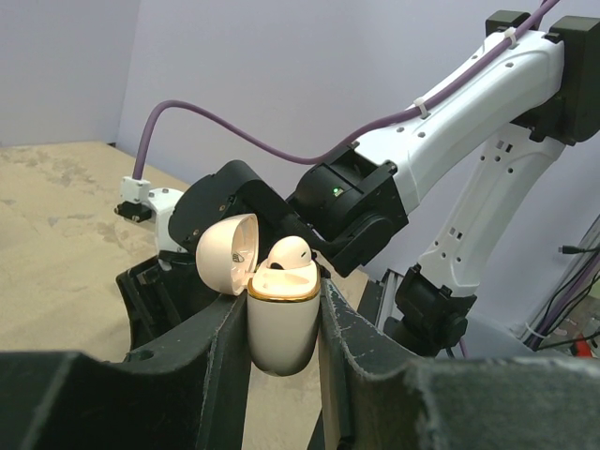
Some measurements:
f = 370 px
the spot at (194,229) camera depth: 9 inches
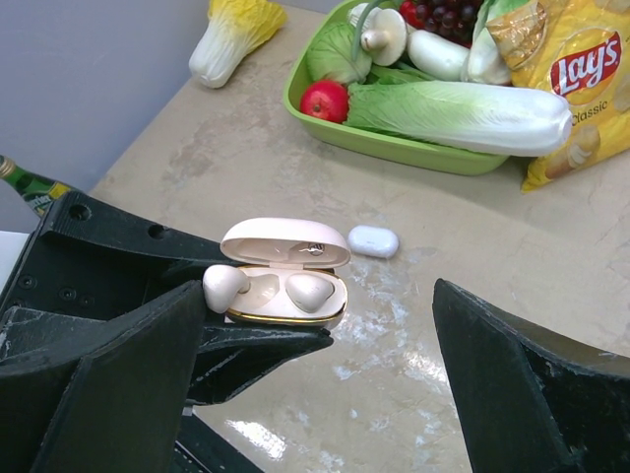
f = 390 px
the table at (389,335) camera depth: 19 inches
